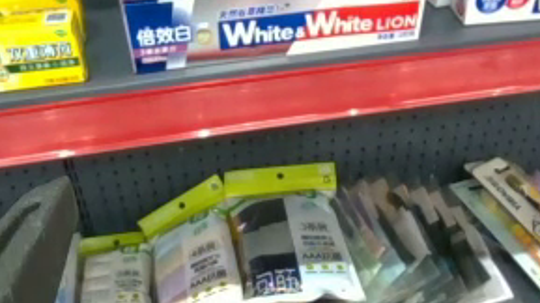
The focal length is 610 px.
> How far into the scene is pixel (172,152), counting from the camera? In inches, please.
34.1
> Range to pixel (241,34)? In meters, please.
0.481
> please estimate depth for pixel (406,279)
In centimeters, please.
79.3
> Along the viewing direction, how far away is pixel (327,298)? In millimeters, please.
753
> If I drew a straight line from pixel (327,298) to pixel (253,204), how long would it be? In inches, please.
6.4
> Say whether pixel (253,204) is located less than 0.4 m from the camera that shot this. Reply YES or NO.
NO
